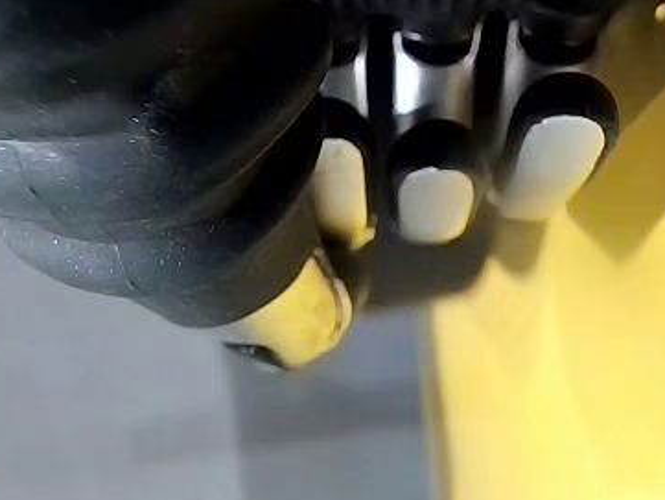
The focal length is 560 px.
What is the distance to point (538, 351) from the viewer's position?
0.190m

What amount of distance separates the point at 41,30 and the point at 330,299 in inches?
3.02

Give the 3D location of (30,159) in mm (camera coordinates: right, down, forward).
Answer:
(-31, -9, 57)

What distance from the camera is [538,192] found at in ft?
0.385

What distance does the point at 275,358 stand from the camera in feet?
0.381

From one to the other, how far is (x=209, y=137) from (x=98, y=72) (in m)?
0.013

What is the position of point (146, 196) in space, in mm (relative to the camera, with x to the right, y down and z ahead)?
(-20, -6, 61)

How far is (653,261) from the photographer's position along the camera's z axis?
11.8cm

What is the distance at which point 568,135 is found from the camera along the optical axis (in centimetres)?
10.4

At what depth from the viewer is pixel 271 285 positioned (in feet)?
0.285

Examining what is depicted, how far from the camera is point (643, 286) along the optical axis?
12.3cm

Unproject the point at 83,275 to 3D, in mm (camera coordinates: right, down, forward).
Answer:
(-33, 3, 73)

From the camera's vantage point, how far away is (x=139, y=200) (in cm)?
6.1

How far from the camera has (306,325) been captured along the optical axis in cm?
10.8
